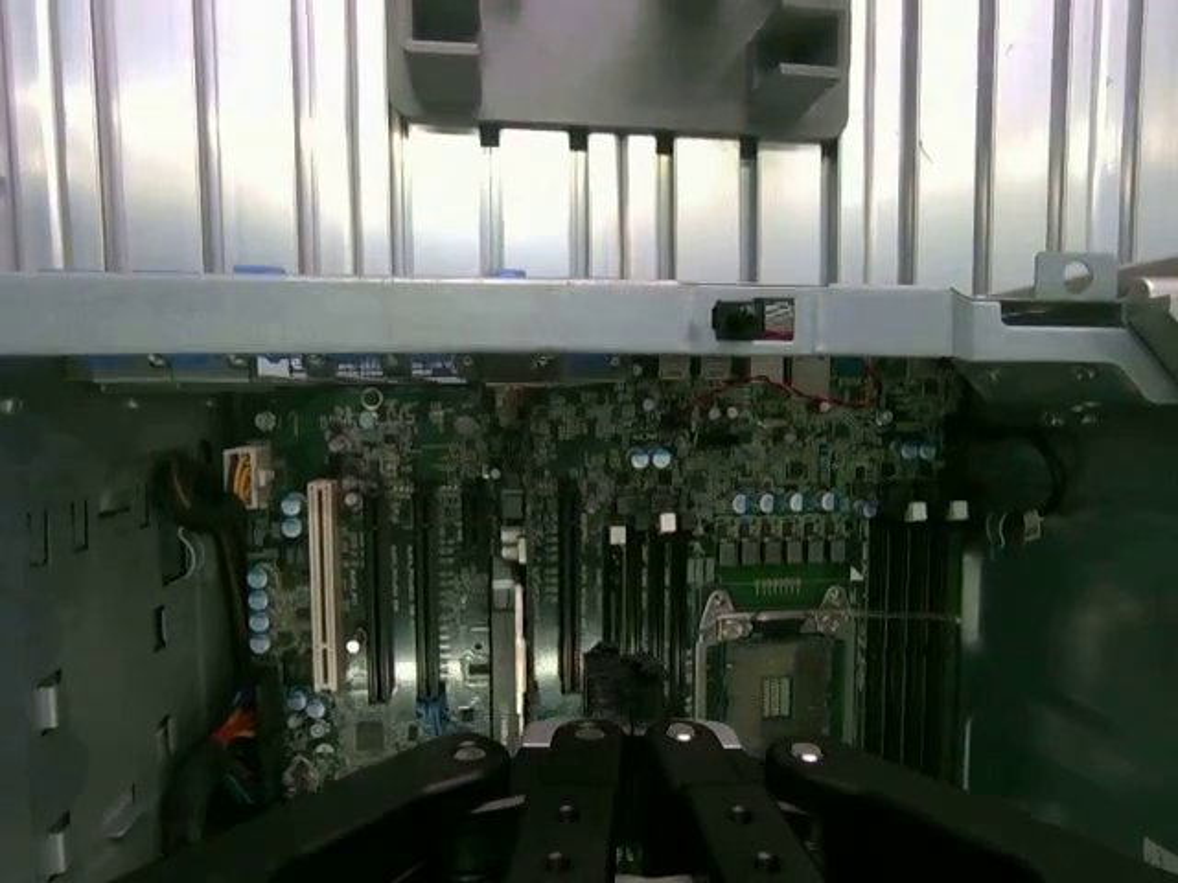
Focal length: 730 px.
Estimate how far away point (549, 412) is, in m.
0.313
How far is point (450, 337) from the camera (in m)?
0.159
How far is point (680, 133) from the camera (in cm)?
33.1
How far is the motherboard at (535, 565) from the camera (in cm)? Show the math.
Actual size ≈ 27.4 cm
Opposite edges: (248, 592), (871, 535)
Size in the image = √((871 − 248)² + (592 − 535)²) = 626 px
Depth = focal length × actual size / size in the image = 730 × 27.4 / 626 = 32.0 cm
